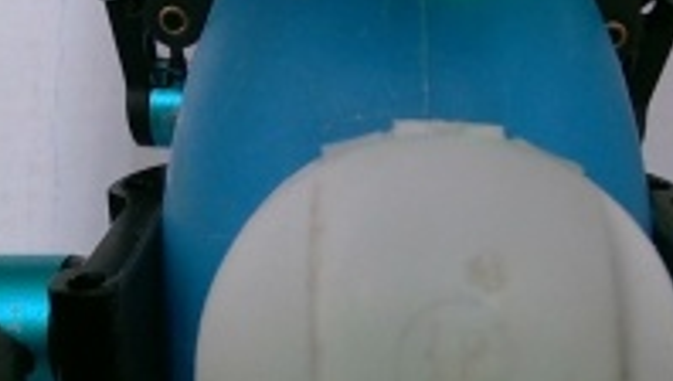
What is the depth value of the point at (365, 127) (cm)? Answer in a sentence. Answer: It's roughly 7.1 cm from the lens.
how far is it the point at (62, 62) to the point at (32, 324)
[cm] Tell me briefly. Answer: Estimated: 24.7 cm.
Tell me: the point at (202, 100) or the white cap at (446, 372), which is nearer the camera? Answer in a sentence. Answer: Pretty sure it's the white cap at (446, 372).
Need depth of the point at (589, 86) from the camera. [cm] Tell me briefly. Answer: Approximately 7.8 cm.
Find the distance between the point at (311, 93) and the camera. [cm] Tell me briefly. Answer: Roughly 7.3 cm from the viewpoint.
Give me the depth of the point at (32, 324). [cm] Tell me briefly. Answer: Roughly 8.0 cm.
Is the point at (62, 62) out past 10 cm from the camera? Answer: yes
